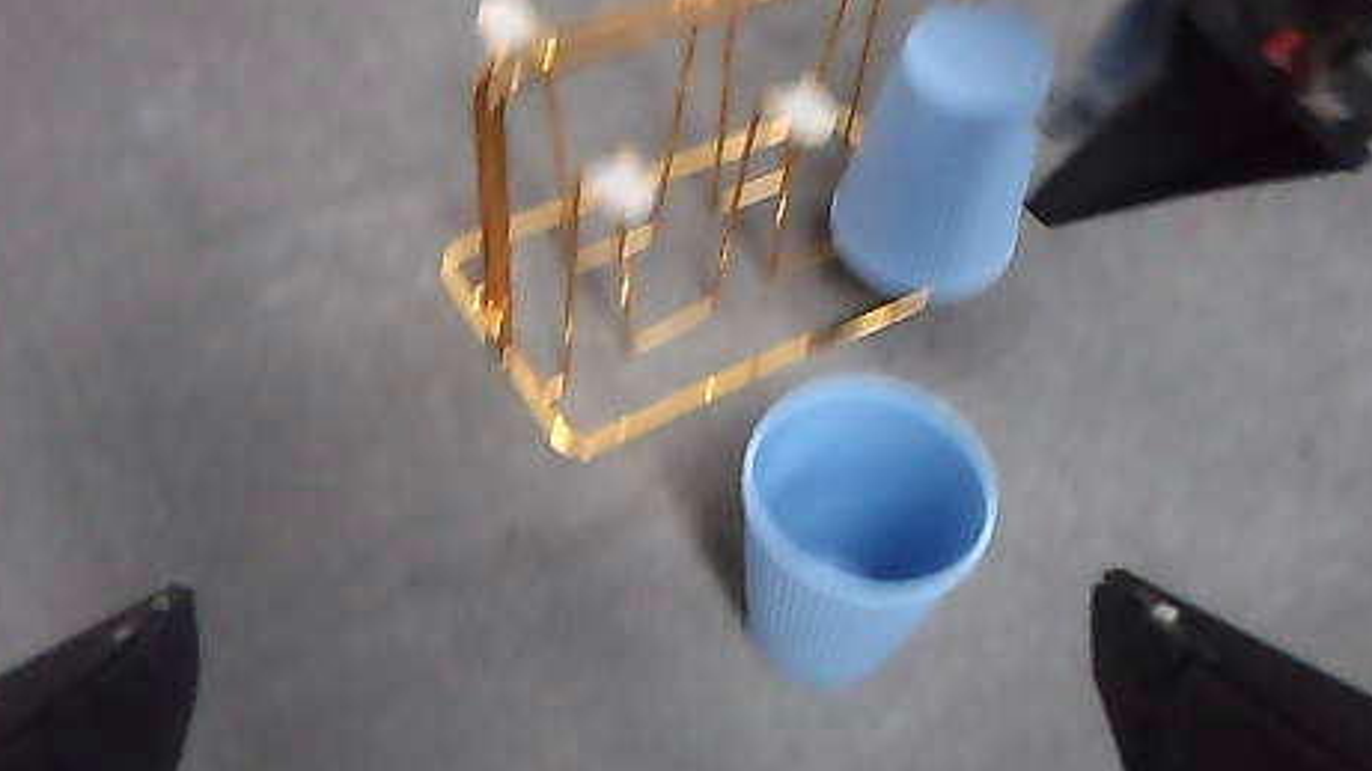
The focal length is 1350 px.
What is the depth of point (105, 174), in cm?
65.0
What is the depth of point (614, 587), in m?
0.54
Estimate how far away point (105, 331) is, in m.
0.60
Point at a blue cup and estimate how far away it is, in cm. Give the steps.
Location: (867, 480)
Edge pixels: (869, 376), (869, 671)
Size in pixels = 671 − 376 = 295 px
Real size ≈ 11.1 cm
Depth = focal length × real size ÷ size in pixels = 1350 × 11.1 ÷ 295 = 50.8 cm
